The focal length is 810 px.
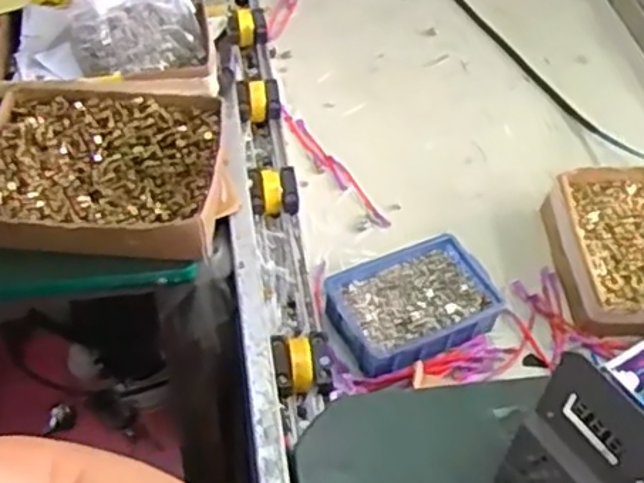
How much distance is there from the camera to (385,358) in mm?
726

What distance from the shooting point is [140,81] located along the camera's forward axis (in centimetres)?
79.9

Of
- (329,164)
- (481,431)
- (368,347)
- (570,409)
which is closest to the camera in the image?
(570,409)

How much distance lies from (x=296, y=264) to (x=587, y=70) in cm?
52.8

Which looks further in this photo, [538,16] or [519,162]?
[538,16]

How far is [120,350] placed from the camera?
96.6 cm

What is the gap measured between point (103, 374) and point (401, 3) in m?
0.659

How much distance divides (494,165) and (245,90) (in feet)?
0.997

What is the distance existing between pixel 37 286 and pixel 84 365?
0.289m

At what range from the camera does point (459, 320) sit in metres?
0.743

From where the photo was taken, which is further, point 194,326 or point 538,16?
point 538,16

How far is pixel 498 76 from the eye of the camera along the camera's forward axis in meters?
1.063

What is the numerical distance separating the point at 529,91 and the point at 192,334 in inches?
22.16

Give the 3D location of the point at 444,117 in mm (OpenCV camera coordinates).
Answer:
(150, -153, 996)

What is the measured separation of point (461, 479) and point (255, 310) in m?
0.218

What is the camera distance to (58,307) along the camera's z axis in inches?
37.67

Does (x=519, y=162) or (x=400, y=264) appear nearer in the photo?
(x=400, y=264)

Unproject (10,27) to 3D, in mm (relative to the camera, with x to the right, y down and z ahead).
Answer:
(-328, -226, 835)

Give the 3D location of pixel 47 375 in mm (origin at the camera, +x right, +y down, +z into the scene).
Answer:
(-335, 164, 970)

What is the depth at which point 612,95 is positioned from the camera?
3.395 ft

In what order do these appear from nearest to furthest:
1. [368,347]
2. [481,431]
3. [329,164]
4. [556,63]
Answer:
[481,431] < [368,347] < [329,164] < [556,63]

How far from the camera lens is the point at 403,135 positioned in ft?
3.197

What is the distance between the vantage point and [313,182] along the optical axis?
907 mm
